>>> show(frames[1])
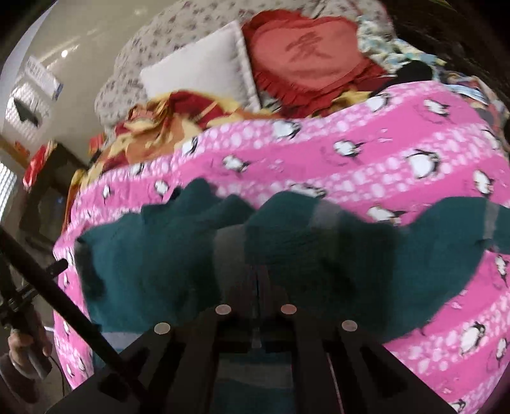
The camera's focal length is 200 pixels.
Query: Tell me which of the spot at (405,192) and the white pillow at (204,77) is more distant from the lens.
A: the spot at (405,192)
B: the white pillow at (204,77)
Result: B
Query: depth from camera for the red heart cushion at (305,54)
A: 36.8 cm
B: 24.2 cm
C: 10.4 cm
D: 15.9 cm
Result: A
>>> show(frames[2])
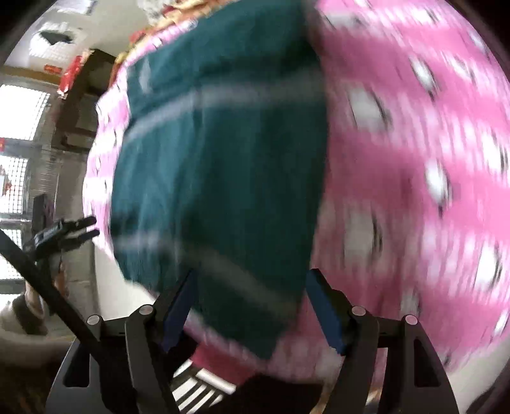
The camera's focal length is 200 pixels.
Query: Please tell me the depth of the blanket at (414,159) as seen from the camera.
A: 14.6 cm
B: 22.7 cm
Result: A
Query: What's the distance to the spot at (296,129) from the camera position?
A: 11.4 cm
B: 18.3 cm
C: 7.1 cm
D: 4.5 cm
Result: B
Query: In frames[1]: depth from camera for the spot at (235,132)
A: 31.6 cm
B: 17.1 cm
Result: A
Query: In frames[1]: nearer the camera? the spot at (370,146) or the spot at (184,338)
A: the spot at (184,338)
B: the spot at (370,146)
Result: A
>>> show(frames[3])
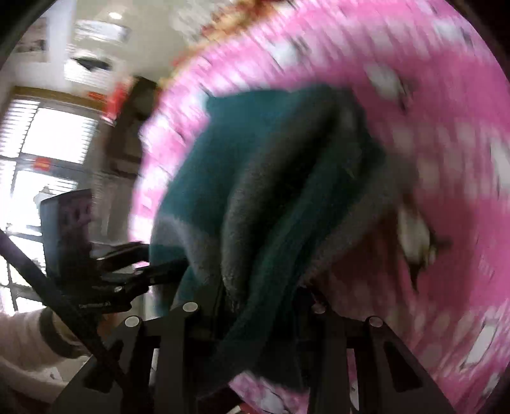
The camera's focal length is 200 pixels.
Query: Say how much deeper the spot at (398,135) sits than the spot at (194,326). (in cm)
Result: 3.2 cm.
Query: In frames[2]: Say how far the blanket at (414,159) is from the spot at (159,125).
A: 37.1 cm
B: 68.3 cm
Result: A
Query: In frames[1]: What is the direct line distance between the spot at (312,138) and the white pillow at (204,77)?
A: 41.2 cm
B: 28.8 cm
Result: A
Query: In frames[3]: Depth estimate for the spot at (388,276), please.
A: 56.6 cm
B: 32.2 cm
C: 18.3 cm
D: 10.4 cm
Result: D
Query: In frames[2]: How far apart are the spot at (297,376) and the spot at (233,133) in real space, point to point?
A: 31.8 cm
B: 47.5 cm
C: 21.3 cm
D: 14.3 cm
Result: A
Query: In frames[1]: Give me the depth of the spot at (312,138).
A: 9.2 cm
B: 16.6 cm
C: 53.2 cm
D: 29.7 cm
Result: D
